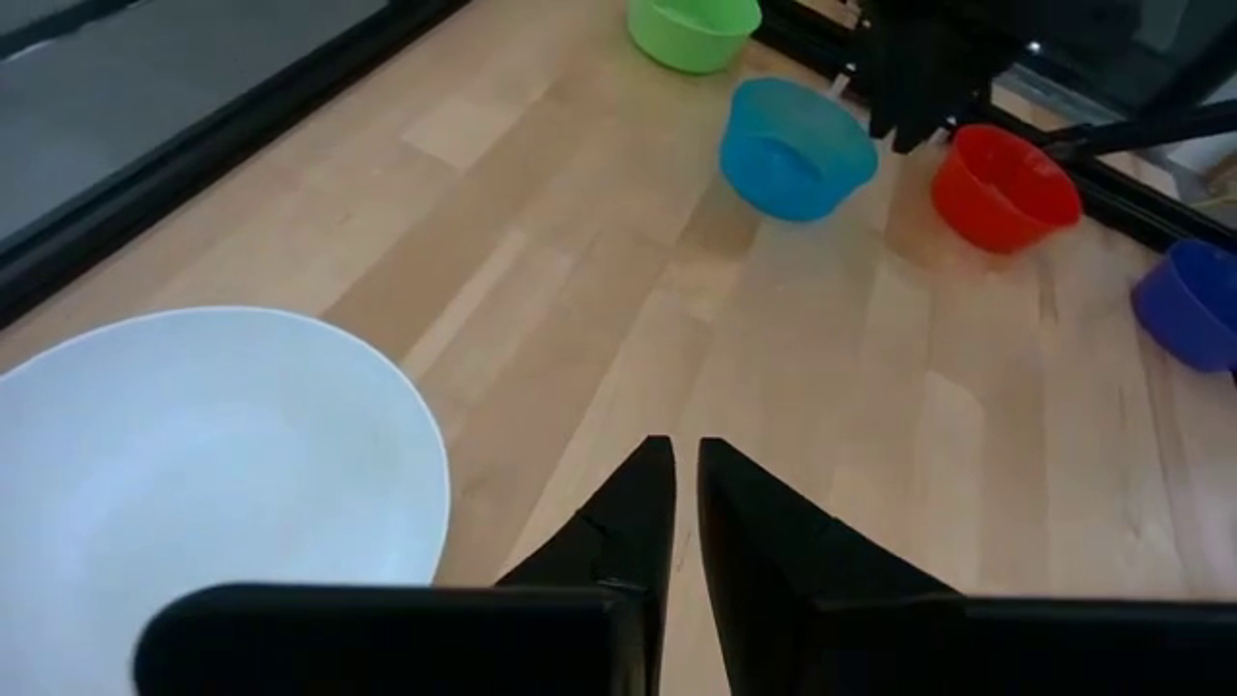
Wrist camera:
From the camera, how far is the green bowl at pixel column 690, row 29?
A: 0.51 metres
B: 2.83 metres
C: 0.90 metres
D: 1.60 metres
-> A
The light blue bowl at pixel column 797, row 144 less wide than 0.061 metres?
A: No
B: Yes
-> A
